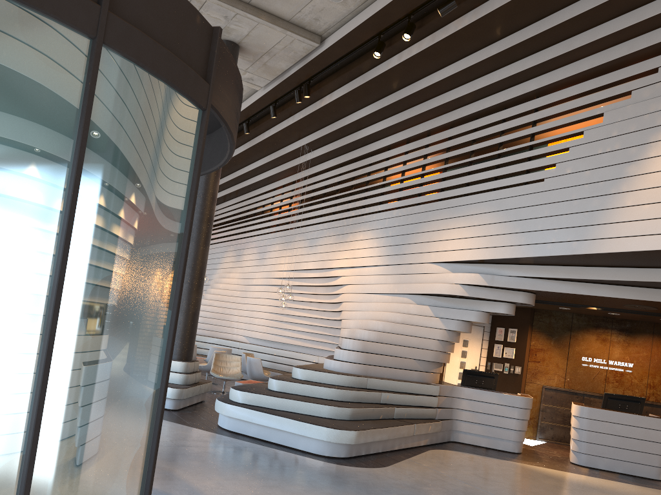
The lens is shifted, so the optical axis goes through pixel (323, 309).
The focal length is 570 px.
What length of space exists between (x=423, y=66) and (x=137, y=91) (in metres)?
7.54

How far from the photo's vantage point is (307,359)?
1383 centimetres

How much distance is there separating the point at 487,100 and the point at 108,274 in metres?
7.91

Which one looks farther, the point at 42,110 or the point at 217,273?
the point at 217,273

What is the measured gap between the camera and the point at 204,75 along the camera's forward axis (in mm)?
2573

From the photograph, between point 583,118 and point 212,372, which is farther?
point 212,372

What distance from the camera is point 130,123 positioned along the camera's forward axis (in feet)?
7.17

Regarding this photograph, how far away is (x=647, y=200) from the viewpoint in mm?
6410

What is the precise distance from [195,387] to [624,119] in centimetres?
703

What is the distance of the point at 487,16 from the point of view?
23.8ft

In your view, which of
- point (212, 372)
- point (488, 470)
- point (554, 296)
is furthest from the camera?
point (212, 372)

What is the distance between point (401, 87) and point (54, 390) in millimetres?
8893

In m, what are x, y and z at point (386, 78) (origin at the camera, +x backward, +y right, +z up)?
(-9.36, 1.04, 3.80)

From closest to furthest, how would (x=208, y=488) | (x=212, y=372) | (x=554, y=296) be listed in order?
(x=208, y=488) < (x=554, y=296) < (x=212, y=372)

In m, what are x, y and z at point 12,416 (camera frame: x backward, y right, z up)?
(-1.92, -1.05, -0.36)

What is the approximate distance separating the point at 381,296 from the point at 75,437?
8.64m

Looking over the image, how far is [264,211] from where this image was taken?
1625 cm

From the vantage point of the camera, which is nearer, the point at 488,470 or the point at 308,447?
the point at 308,447

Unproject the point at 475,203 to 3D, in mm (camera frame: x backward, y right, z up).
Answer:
(-8762, 2333, 1619)

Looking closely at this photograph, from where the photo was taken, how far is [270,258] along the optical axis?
15032mm

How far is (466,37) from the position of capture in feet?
25.7

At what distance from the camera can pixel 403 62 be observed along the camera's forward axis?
8749mm

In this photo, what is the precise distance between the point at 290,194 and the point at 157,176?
41.6 feet
